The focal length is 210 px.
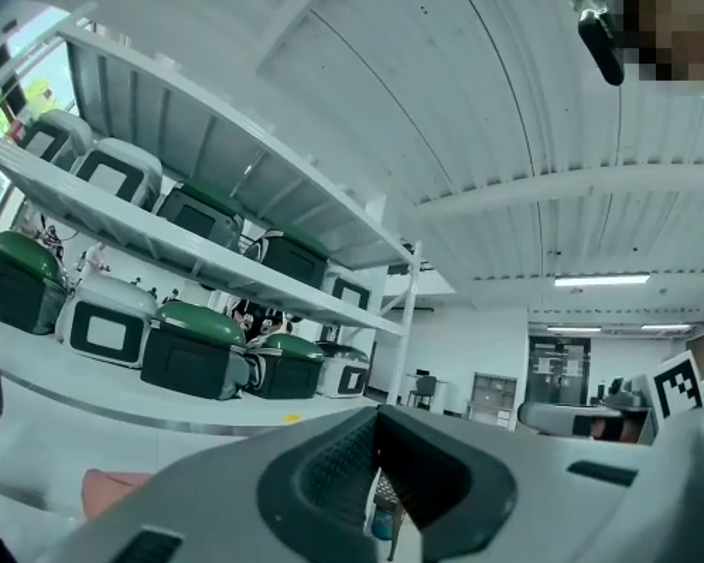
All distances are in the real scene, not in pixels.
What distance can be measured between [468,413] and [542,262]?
10.811ft

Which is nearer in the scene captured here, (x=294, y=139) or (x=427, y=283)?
(x=294, y=139)

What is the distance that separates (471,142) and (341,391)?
6.367ft

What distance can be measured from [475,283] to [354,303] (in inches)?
129.33

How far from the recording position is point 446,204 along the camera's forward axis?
1.95 m

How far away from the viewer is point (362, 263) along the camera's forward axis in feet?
4.90

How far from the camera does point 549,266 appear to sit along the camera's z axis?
238.1cm

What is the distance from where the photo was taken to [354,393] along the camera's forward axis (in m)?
1.03

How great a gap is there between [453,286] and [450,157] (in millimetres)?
2265

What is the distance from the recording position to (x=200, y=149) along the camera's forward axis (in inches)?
28.72

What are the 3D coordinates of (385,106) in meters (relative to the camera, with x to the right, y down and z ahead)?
(0.218, -1.300, 1.337)

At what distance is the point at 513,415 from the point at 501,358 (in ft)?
3.90

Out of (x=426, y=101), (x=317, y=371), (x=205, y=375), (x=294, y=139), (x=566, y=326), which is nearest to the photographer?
(x=205, y=375)

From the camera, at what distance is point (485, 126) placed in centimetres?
119.9

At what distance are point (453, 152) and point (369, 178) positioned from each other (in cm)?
73.9

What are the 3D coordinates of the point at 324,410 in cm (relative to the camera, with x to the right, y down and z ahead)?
(-11.2, 48.9, 72.7)

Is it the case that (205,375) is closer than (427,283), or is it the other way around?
(205,375)

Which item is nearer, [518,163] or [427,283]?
[518,163]

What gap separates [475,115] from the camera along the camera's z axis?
1.16 meters

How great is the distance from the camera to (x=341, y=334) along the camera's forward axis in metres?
1.52

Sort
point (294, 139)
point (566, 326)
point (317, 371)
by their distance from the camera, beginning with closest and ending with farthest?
point (317, 371), point (294, 139), point (566, 326)

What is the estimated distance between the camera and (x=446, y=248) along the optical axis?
279.7 cm

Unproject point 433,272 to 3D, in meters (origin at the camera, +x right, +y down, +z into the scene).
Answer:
(1.653, -0.202, 4.156)
